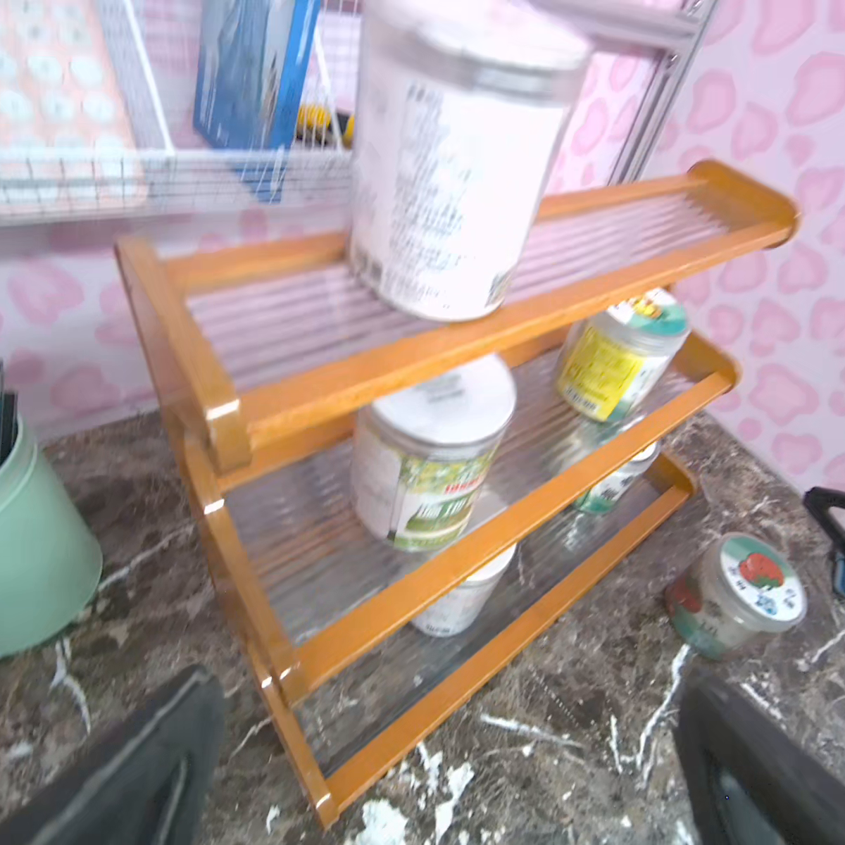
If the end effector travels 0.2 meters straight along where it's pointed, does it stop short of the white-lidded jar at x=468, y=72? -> Nope.
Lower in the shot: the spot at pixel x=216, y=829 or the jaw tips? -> The spot at pixel x=216, y=829.
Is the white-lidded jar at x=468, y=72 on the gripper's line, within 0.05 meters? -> Nope.
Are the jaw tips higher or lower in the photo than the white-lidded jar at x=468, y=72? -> Lower.
